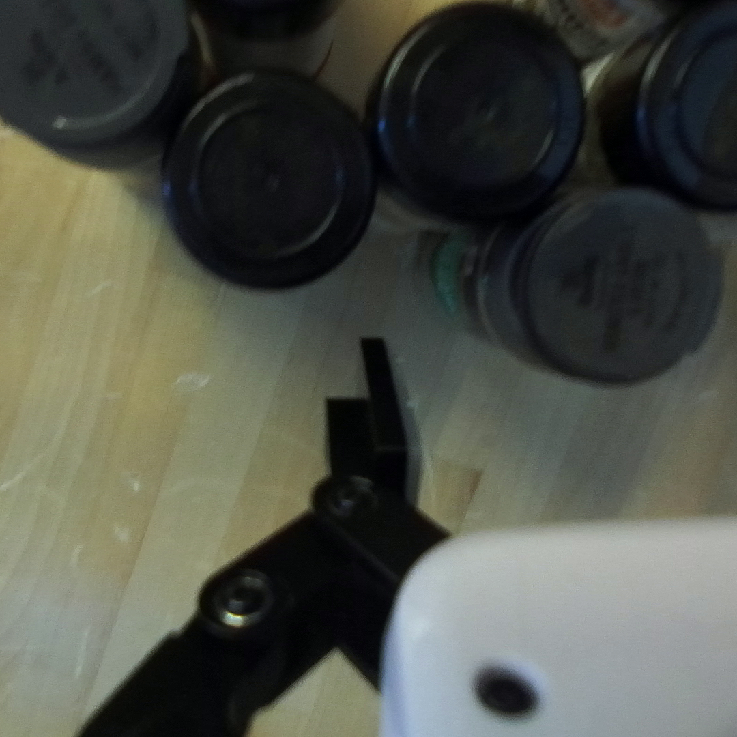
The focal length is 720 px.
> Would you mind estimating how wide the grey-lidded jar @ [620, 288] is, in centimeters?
Approximately 5.2 cm.
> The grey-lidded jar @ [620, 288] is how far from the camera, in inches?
Approximately 5.9 in.
